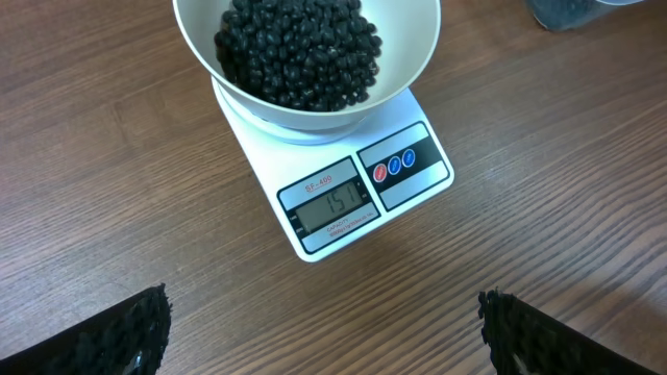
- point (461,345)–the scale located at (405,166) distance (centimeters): 15.6
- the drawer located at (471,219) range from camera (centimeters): Not in the image
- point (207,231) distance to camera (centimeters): 26.8
